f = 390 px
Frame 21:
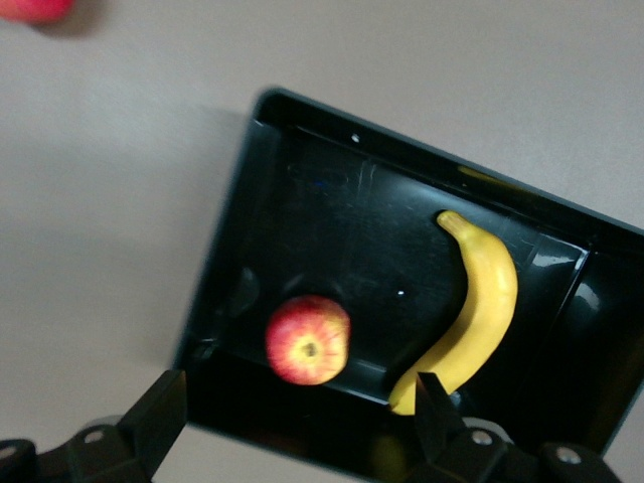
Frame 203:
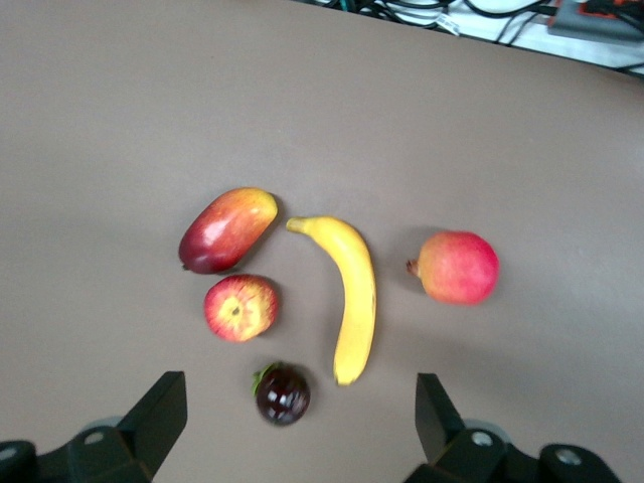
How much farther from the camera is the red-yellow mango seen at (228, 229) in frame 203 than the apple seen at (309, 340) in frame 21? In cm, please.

10.0 centimeters

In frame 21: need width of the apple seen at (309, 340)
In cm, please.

roughly 6.6 centimeters

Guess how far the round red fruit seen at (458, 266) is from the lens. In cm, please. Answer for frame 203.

roughly 35.7 centimeters

